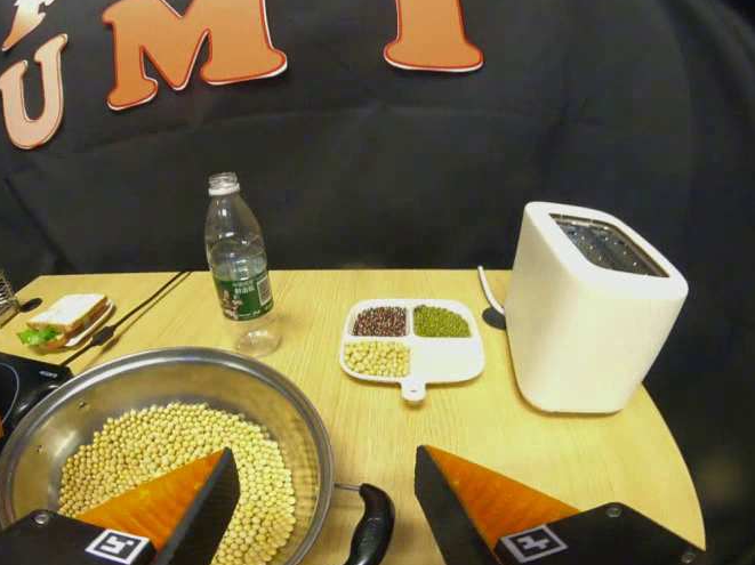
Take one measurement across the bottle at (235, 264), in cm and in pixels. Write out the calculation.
Physical size ≈ 6.0 cm
Opposite edges: (210, 269), (266, 260)
Size in the image = √((266 − 210)² + (269 − 260)²) = 57 px
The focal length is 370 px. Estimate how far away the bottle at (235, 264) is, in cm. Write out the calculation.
Depth = focal length × physical size / size in the image = 370 × 6.0 / 57 = 38.9 cm
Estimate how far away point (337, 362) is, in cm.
40.9
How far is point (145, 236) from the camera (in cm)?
70.1
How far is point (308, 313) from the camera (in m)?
0.51
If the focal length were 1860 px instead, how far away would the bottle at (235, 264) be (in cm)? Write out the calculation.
Depth = focal length × physical size / size in the image = 1860 × 6.0 / 57 = 195.8 cm
